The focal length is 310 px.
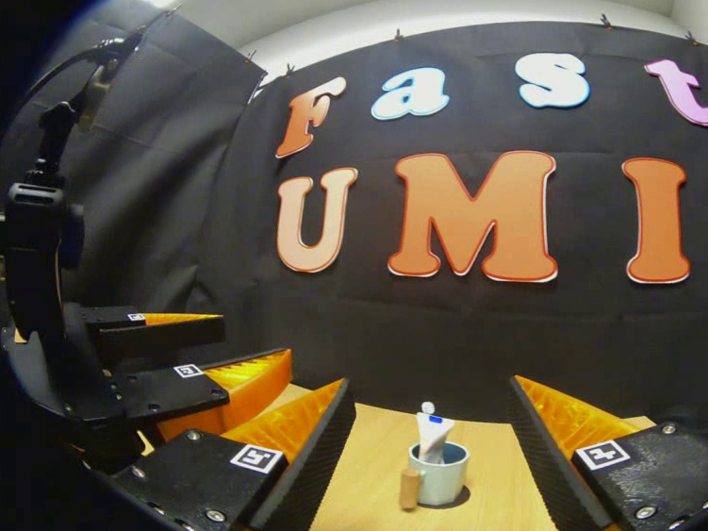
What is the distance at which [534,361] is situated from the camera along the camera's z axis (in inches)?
19.82

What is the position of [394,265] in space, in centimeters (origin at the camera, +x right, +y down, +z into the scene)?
(9.0, 0.0, 67.1)

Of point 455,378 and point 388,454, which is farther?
point 455,378

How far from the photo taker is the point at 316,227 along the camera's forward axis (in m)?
0.808

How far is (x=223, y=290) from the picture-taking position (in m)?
0.936

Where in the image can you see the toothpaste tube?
(432, 439)

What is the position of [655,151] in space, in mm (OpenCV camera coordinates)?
(606, -274, 343)

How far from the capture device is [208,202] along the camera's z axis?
0.969 metres

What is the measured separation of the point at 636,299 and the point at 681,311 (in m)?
0.122

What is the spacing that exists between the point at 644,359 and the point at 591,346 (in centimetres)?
13.8

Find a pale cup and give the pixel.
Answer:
(439, 476)

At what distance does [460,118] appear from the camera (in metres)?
0.610

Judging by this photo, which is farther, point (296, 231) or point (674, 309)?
point (296, 231)

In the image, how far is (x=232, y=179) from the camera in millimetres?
971

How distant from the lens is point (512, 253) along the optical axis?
528 mm

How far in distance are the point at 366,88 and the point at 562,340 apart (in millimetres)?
935

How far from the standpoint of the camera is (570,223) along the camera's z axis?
1.523ft

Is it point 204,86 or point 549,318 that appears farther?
point 204,86

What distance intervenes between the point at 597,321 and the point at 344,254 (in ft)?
1.956
